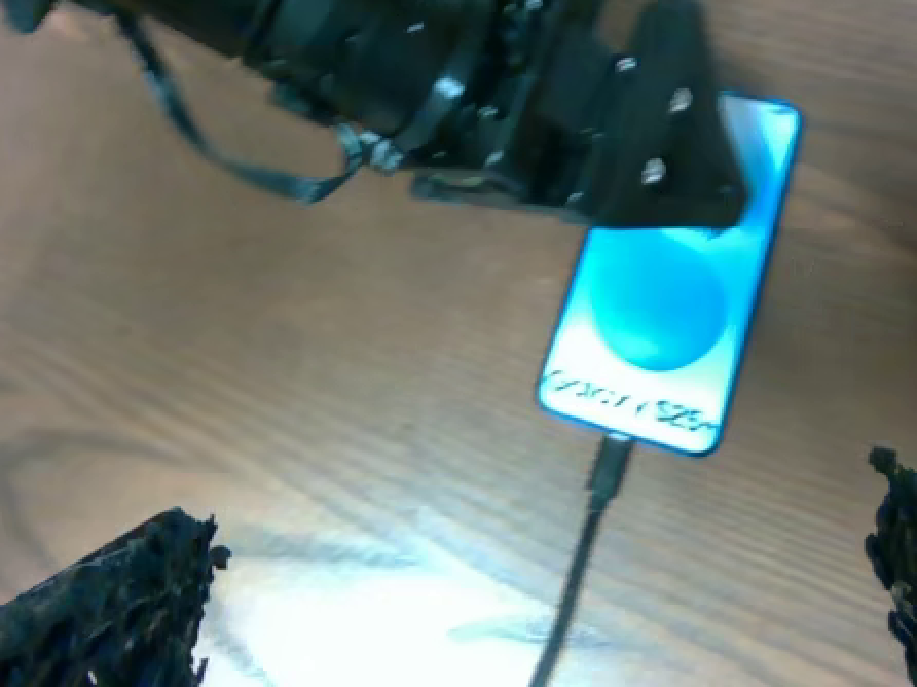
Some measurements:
How much more forward travel do the fingers need to be level with the phone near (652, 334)? Give it in millimeters. Tell me briefly.

Around 168 mm forward.

Determine the left-right offset of the phone from the fingertips. Give it in millimeters. Answer in a sentence.

I'd say 52 mm to the right.

